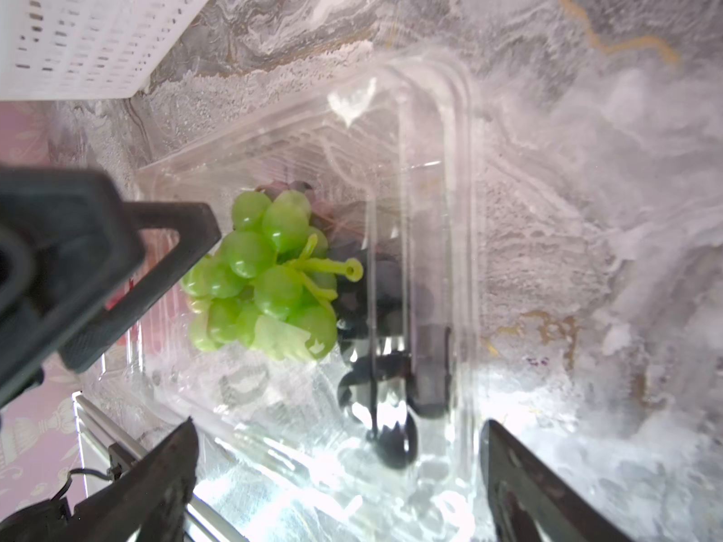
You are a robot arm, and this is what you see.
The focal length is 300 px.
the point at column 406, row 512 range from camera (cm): 17.0
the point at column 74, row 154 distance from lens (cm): 39.5
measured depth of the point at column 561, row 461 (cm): 12.9
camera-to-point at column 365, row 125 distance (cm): 15.5
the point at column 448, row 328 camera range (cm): 14.6
